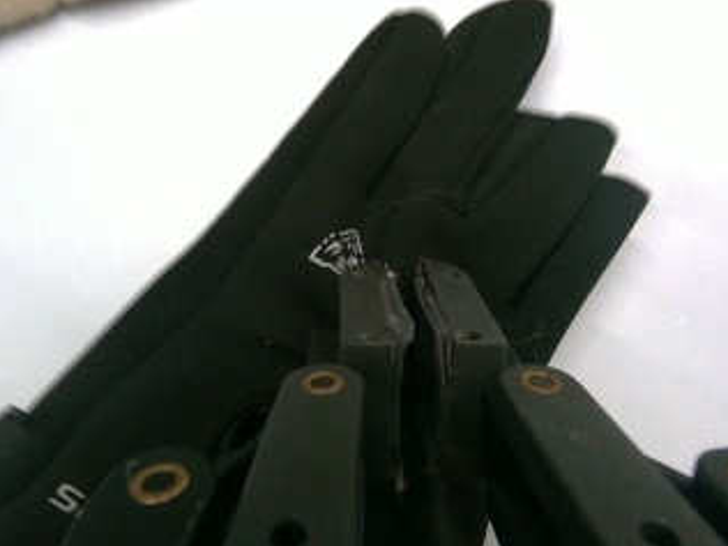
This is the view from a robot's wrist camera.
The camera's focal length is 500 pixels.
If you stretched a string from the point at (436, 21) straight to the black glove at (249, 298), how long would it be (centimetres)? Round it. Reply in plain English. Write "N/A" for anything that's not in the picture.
Measured point to point, the point at (436, 21) and the black glove at (249, 298) are 11 cm apart.
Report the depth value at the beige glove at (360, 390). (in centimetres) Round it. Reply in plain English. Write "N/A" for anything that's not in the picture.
N/A
